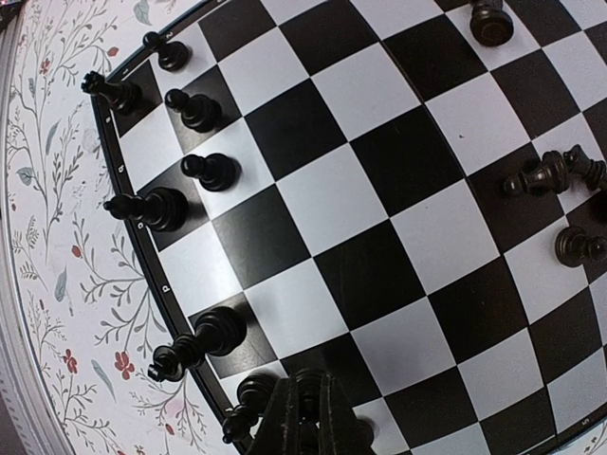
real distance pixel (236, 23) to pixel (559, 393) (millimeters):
220
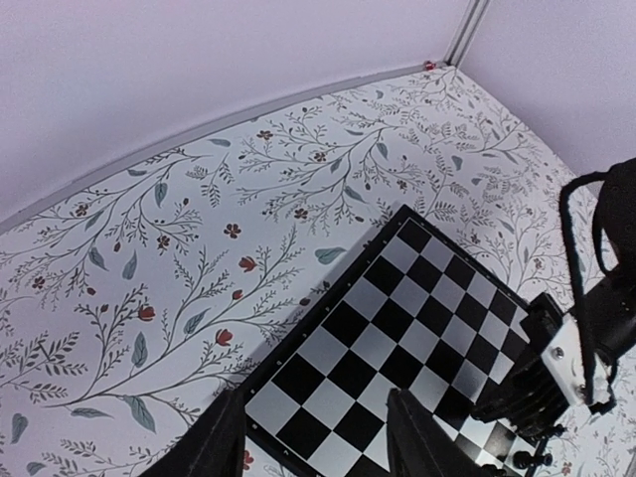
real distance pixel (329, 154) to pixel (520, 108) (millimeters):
499
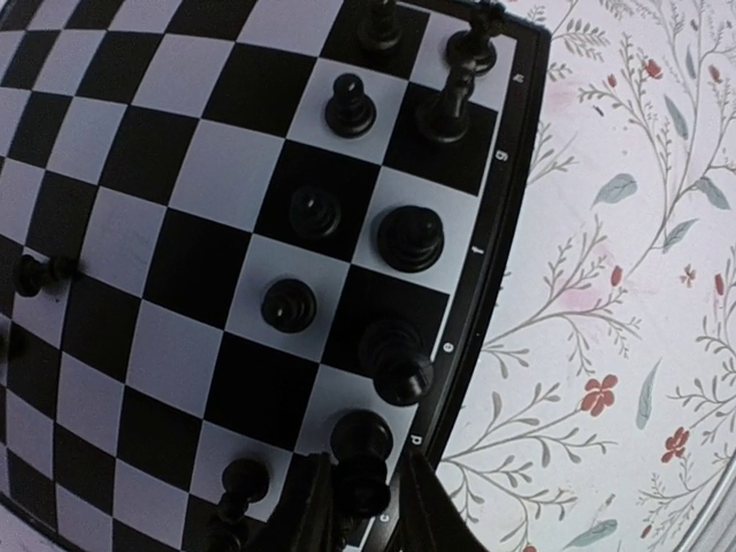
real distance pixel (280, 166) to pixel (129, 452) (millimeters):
115
